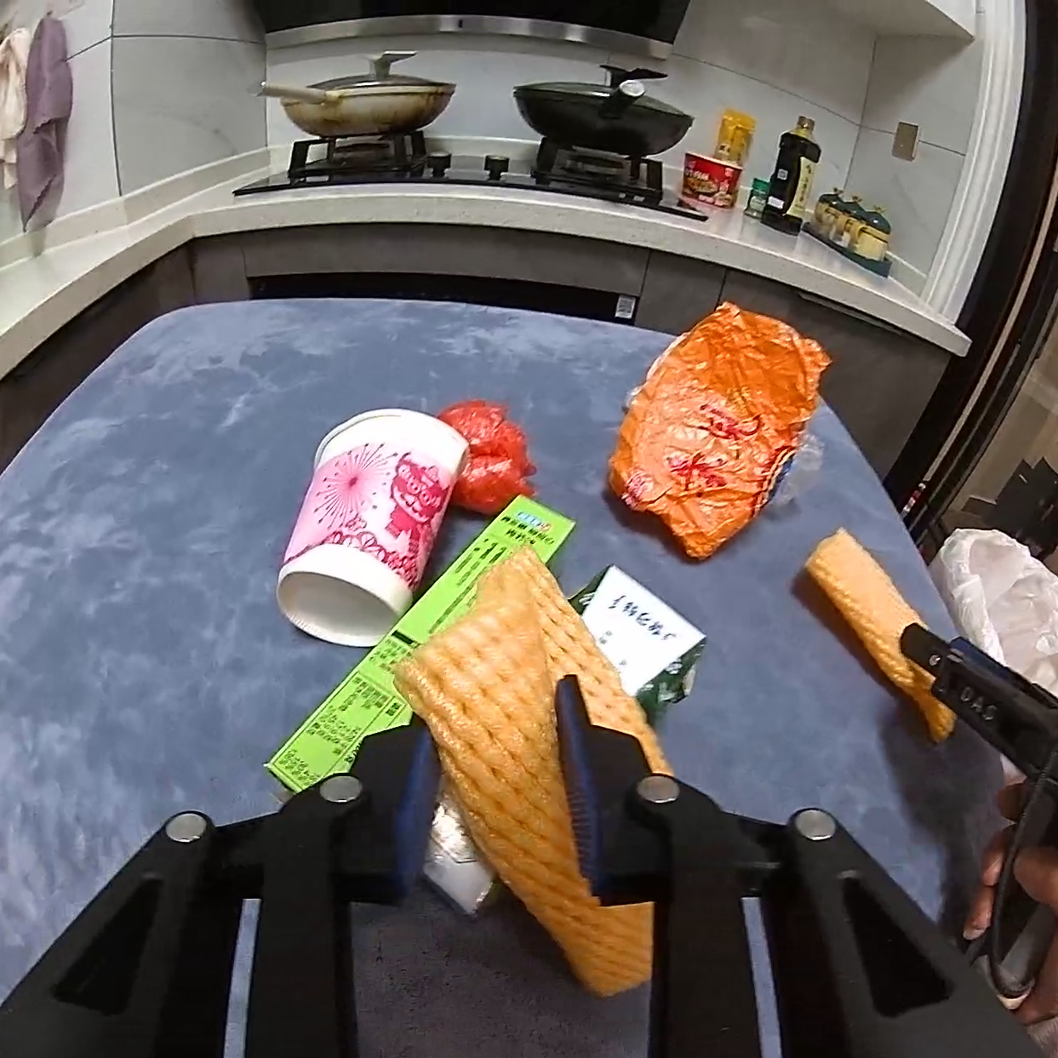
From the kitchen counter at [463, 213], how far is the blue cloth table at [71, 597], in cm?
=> It comes to 63.2 centimetres.
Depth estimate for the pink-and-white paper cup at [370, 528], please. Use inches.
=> 7.2 inches from the camera.
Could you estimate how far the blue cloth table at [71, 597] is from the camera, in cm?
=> Roughly 20.3 centimetres.
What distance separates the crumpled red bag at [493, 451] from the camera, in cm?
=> Looks like 25.0 centimetres.
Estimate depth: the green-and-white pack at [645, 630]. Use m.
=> Roughly 0.171 metres.
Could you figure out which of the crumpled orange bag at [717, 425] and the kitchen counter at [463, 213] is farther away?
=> It would be the kitchen counter.
